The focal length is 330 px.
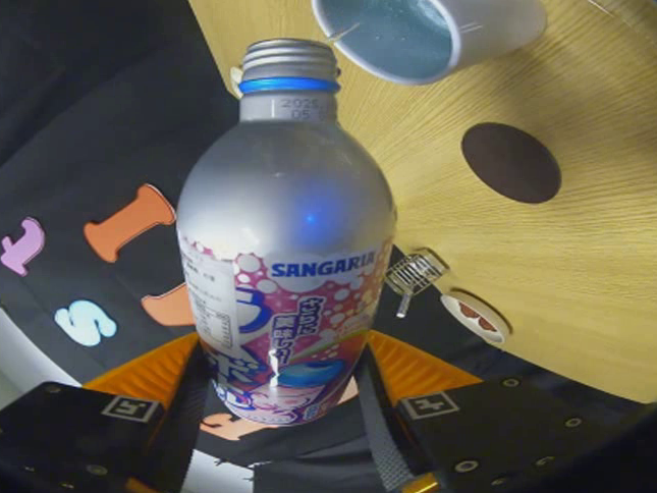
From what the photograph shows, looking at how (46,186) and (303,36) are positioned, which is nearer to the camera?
(303,36)

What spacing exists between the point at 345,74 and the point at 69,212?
0.75 metres

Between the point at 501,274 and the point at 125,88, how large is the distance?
2.827ft

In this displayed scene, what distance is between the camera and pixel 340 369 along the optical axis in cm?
11.2

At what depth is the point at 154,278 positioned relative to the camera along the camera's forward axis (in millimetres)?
717

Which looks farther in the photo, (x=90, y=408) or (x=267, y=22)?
(x=267, y=22)

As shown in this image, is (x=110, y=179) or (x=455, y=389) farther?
(x=110, y=179)

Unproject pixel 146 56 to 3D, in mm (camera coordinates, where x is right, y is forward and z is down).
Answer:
(-420, 586, -524)

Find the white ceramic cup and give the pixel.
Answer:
(425, 20)

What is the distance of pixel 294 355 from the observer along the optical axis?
9.6 centimetres

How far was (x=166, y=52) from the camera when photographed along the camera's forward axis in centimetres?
59.9

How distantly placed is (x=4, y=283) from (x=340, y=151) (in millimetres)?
1075

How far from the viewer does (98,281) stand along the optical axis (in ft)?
2.25

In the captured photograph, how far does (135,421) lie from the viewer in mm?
64

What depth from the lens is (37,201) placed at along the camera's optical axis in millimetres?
601

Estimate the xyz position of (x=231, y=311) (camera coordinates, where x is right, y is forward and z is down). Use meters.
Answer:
(-0.025, 0.085, 0.020)

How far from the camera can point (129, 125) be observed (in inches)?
24.68

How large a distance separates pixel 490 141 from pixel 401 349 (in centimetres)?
18.1
